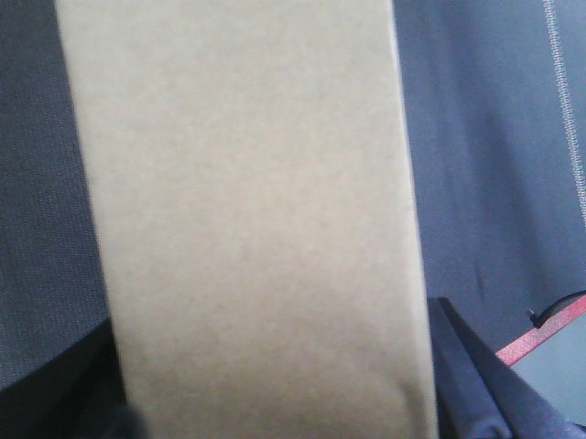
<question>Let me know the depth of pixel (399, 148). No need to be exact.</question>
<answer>I'd say 8 cm.</answer>
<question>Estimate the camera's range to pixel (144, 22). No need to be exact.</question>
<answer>I'd say 8 cm.</answer>
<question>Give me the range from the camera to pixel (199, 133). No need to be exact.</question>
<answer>Looks like 8 cm.</answer>
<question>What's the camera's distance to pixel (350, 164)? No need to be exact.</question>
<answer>8 cm, roughly.</answer>
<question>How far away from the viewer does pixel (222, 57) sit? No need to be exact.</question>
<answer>Maybe 8 cm.</answer>
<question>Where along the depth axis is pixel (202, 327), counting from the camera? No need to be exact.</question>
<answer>The camera is 8 cm from pixel (202, 327).</answer>
